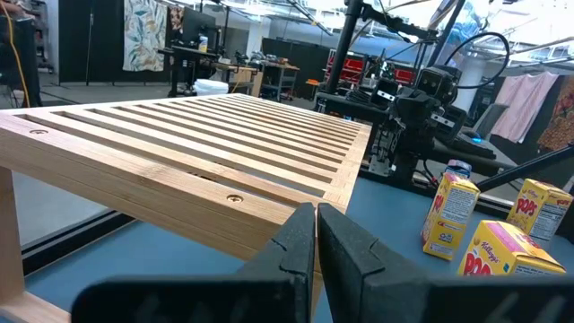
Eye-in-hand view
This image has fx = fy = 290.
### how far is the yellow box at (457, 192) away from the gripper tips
0.395 m

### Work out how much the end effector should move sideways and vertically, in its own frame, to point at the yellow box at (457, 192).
right: 0.236 m, down: 0.128 m

